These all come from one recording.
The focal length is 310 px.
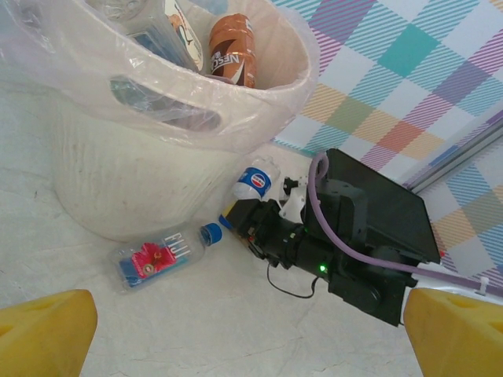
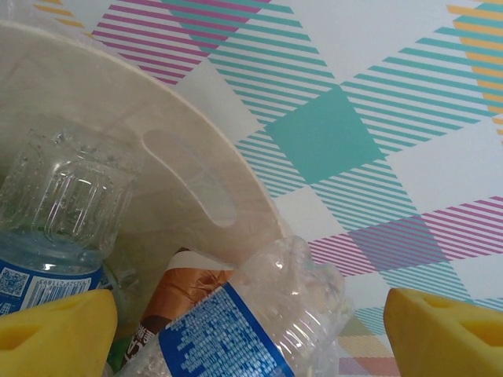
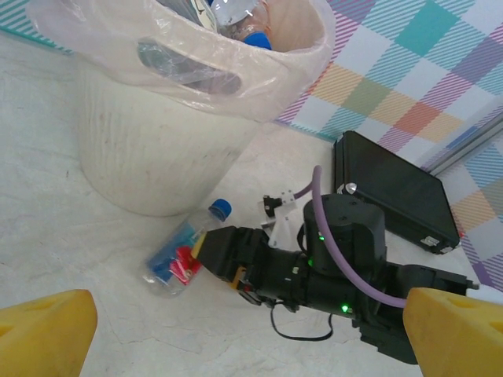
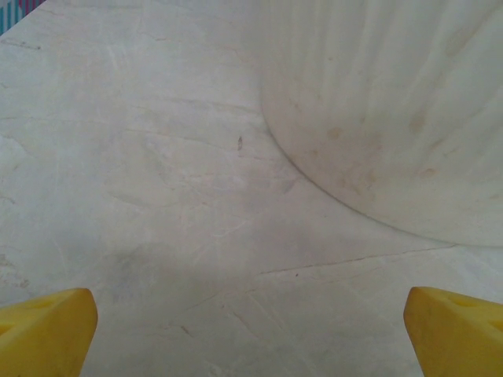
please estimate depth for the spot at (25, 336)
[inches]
2.6 in

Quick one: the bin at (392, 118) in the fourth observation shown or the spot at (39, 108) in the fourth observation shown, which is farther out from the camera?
the spot at (39, 108) in the fourth observation shown

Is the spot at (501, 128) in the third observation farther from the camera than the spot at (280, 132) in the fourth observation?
yes

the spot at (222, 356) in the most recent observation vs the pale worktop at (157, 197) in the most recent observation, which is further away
the pale worktop at (157, 197) in the most recent observation

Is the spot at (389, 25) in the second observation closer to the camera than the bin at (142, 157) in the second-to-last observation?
yes

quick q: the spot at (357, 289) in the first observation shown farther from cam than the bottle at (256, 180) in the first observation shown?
no

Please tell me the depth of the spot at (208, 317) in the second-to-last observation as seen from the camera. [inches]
15.9 in

